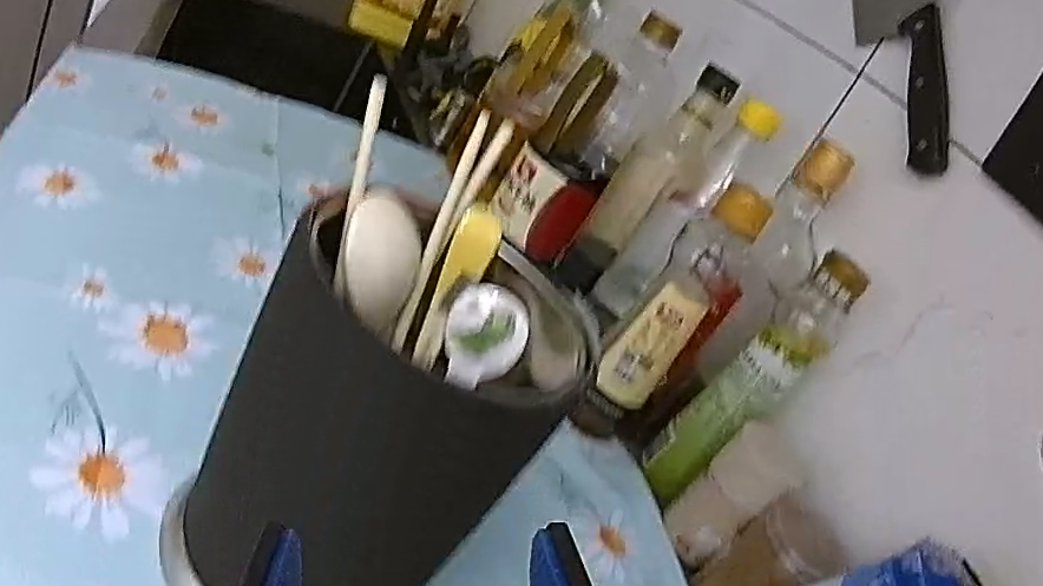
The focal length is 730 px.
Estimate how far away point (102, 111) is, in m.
0.541
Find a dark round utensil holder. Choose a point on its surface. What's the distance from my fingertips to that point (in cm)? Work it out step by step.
Where the fingertips would meet: at (420, 555), depth ≈ 13.1 cm
Dark round utensil holder: at (334, 440), depth ≈ 22.6 cm
Forward = object depth - fingertip depth = 22.6 - 13.1 = 9.5 cm
Right of the fingertips ≈ -2.7 cm
Down from the fingertips ≈ -1.1 cm
Straight-line distance = sqrt(forward^2 + right^2 + down^2) = sqrt(9.5^2 + (-2.7)^2 + (-1.1)^2) = 9.9 cm
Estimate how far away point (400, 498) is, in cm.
23.0
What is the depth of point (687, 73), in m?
0.622
